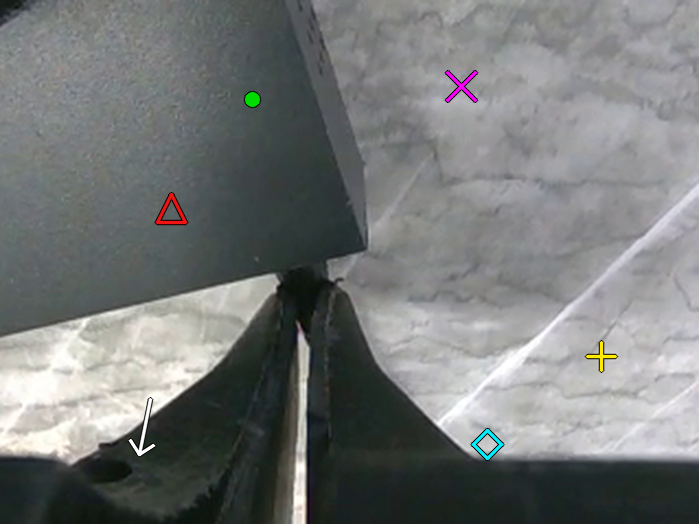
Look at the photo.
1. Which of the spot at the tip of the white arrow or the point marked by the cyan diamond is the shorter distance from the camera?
spot at the tip of the white arrow
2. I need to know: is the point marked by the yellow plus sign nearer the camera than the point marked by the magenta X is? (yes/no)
No
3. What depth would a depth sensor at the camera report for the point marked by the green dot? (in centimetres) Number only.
11.4
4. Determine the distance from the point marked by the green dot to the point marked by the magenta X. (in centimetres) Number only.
4.1
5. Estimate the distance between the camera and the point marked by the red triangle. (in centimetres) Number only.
12.4
